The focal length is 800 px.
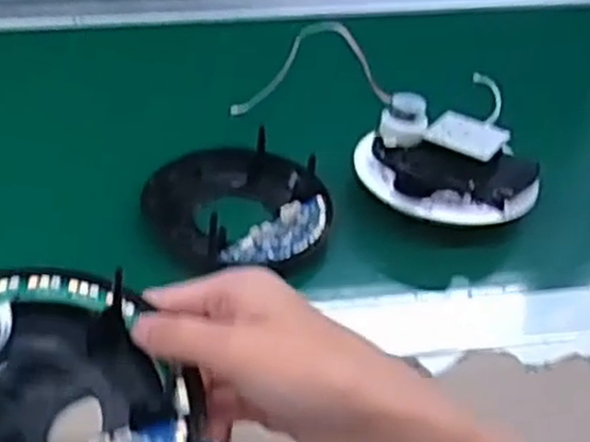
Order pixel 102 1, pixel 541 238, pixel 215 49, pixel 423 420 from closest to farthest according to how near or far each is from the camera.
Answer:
pixel 423 420, pixel 215 49, pixel 102 1, pixel 541 238

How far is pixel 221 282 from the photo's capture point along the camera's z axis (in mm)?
315

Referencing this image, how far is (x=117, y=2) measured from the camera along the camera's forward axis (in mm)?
849

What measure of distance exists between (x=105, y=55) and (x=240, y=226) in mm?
283

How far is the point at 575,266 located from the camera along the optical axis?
118.6 cm

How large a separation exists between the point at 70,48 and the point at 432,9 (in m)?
0.400

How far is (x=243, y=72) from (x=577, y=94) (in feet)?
1.907

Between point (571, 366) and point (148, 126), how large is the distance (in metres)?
0.411

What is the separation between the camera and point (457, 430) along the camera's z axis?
0.269 m

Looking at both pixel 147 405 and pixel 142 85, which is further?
pixel 142 85

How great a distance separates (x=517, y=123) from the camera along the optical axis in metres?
1.175

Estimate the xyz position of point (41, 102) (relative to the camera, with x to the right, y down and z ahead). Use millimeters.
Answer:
(-236, -111, 729)

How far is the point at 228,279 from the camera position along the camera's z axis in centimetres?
31.5

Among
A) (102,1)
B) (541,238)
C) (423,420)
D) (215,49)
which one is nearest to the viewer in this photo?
(423,420)

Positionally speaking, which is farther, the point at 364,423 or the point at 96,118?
the point at 96,118

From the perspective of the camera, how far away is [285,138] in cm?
61.4

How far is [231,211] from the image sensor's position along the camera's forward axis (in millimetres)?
532

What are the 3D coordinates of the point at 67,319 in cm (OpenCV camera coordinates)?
(-9.4, 4.1, 32.1)

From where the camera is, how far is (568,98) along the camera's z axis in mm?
1119

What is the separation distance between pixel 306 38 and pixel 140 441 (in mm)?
389

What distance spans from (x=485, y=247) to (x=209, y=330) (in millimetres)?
326

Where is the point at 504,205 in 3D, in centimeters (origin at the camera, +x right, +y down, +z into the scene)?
(13.4, -0.9, 53.9)

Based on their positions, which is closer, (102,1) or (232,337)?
(232,337)
